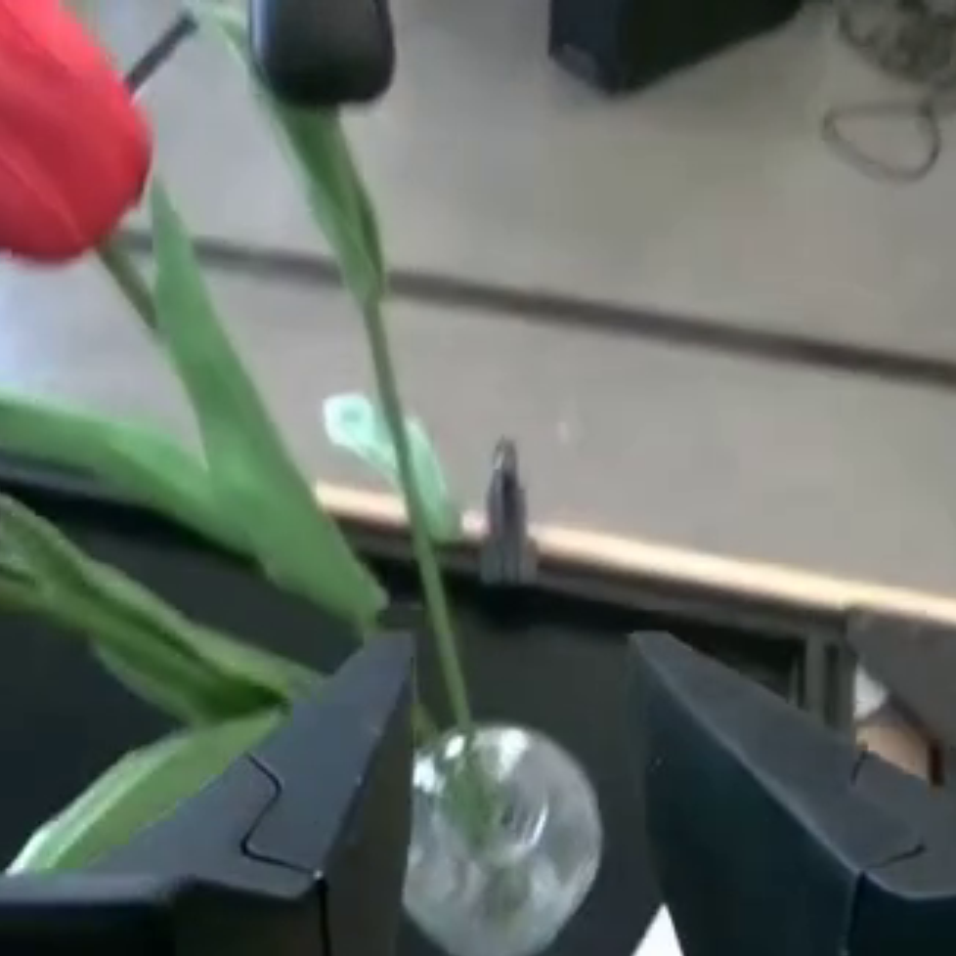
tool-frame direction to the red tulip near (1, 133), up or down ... Up.
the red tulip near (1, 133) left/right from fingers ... Left by 7 centimetres.
